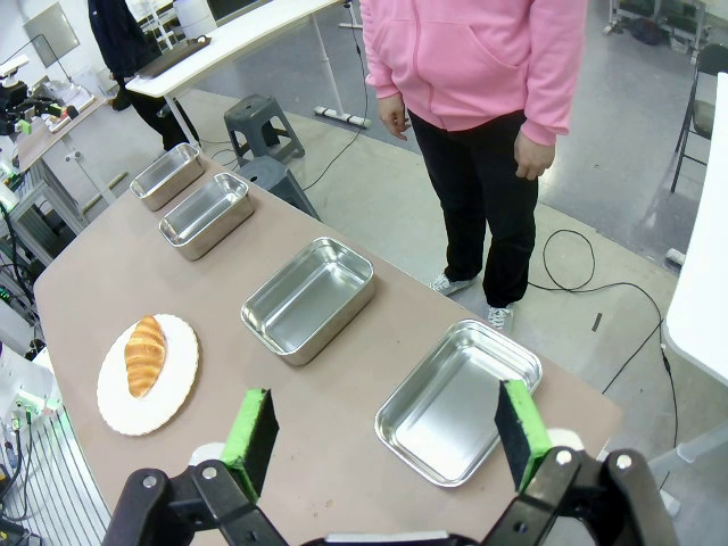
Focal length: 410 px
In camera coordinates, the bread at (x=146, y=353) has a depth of 58.8 cm.
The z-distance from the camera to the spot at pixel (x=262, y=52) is 399.5 cm.
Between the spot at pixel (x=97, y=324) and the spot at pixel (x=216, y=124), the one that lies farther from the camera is the spot at pixel (x=216, y=124).
